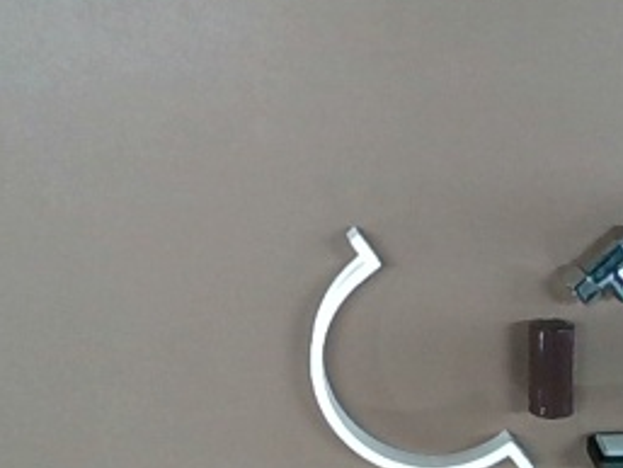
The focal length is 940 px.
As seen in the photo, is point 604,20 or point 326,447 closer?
point 604,20

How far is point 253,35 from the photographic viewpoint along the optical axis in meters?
0.603

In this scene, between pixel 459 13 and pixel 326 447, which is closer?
pixel 459 13

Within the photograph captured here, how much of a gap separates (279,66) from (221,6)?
5.3 centimetres

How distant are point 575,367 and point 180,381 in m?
0.268

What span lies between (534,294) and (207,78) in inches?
10.14

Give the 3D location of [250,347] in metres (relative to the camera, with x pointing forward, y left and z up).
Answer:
(0.635, 0.040, -0.077)

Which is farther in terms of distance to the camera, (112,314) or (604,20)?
(112,314)

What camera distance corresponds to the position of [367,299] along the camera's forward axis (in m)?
0.628

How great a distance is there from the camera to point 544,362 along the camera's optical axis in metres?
0.605

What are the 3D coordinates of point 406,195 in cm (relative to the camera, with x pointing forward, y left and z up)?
(61.6, -6.3, 2.5)

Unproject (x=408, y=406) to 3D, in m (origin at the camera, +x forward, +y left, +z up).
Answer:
(0.638, -0.067, -0.118)

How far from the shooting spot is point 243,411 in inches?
25.30

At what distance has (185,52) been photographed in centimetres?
60.6

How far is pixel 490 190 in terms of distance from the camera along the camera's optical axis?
2.011ft

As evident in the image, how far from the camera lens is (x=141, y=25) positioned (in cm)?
60.4

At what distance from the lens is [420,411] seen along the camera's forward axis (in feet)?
2.094

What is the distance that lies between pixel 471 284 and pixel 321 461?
16.0cm

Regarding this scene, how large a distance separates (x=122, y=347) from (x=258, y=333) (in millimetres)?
92

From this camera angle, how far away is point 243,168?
2.023 ft

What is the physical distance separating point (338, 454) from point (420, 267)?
14.2cm
